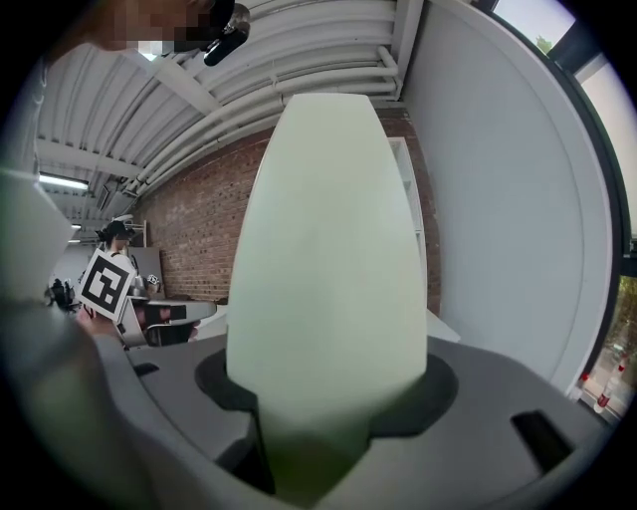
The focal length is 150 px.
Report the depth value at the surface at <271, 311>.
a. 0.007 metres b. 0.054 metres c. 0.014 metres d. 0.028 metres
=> b
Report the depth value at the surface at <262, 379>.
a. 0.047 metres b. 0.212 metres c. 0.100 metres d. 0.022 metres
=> a
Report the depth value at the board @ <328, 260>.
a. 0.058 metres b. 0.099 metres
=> a
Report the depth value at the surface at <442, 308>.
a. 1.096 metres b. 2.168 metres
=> a
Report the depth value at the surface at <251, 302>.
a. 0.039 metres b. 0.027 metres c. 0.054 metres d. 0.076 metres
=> c
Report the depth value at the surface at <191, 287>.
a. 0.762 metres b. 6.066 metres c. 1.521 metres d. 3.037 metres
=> c
